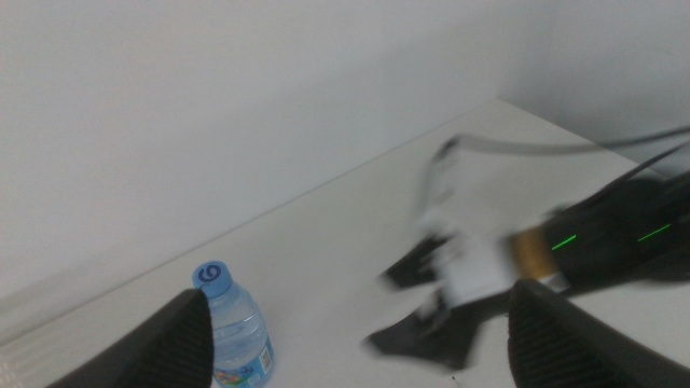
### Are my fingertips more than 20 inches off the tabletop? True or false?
False.

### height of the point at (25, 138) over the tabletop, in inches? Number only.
9.4

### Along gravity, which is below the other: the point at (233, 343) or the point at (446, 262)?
point at (233, 343)

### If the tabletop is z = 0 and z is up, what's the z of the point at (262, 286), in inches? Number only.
0.0

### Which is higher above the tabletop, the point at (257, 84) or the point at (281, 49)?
point at (281, 49)

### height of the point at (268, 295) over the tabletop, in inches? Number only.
0.0

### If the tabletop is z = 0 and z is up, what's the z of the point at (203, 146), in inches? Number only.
5.8

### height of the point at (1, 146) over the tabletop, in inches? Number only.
9.4

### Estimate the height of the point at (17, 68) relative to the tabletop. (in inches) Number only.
12.1

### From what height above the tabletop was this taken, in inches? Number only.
19.1

